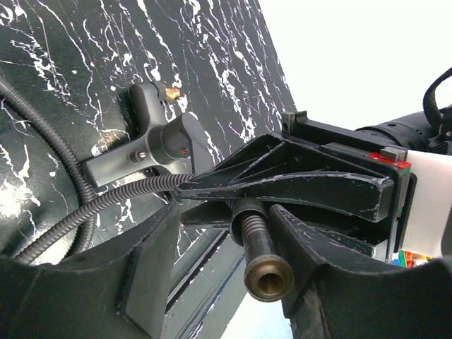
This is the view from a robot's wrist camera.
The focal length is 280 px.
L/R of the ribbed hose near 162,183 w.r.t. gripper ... left
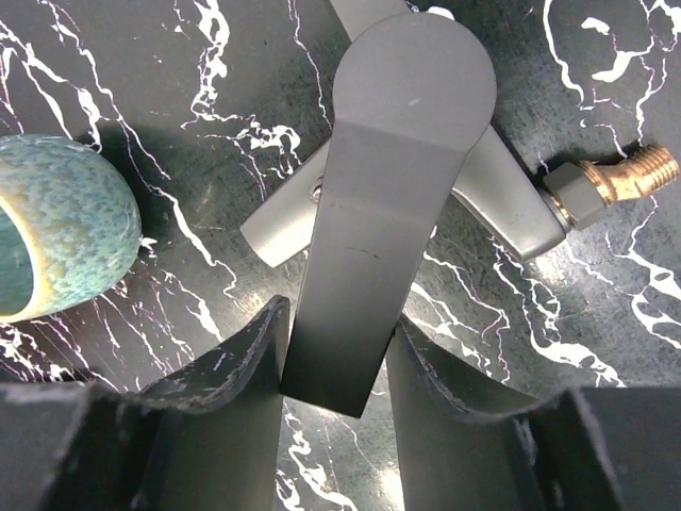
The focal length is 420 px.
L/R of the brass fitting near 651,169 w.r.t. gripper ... right
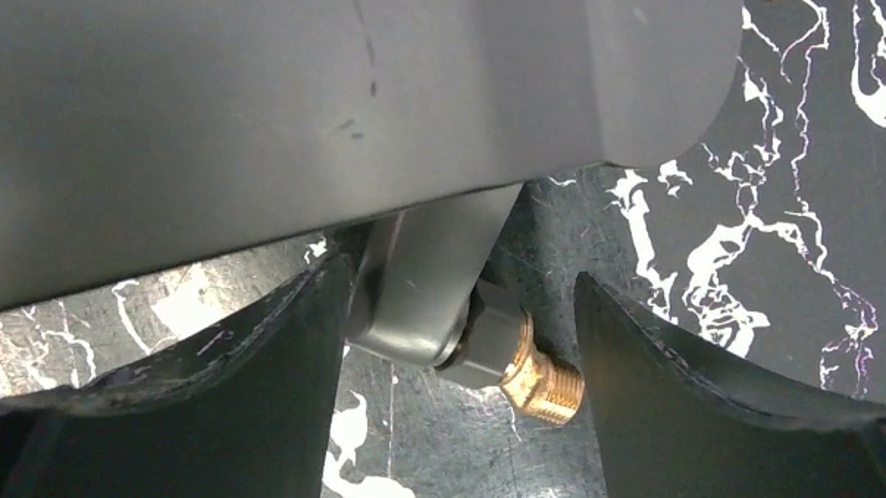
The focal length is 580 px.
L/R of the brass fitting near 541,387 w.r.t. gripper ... right
